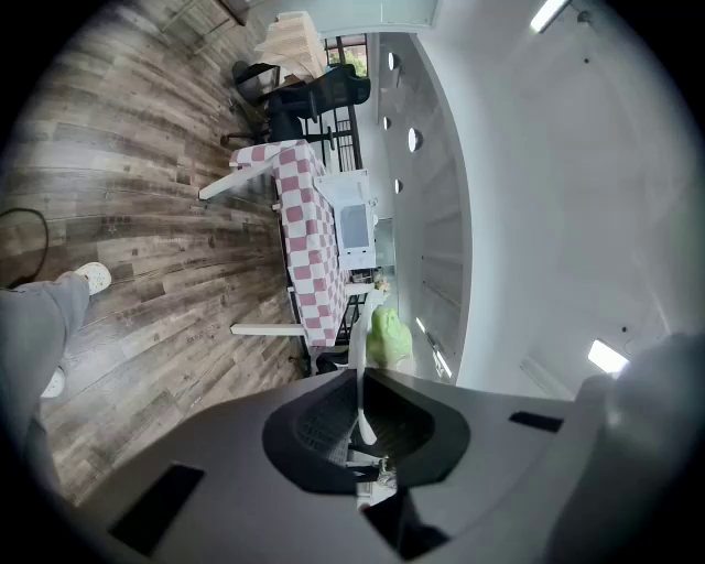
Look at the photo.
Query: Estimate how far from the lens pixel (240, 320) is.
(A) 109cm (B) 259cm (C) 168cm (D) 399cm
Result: (A)
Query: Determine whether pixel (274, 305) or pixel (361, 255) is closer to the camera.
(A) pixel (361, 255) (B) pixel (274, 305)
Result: (A)
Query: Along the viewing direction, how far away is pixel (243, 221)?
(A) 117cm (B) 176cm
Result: (A)
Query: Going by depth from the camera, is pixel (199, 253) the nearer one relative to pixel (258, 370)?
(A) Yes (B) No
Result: (A)
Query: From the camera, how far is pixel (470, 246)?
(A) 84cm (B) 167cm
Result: (B)
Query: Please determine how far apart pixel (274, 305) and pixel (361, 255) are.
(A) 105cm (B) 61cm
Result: (A)
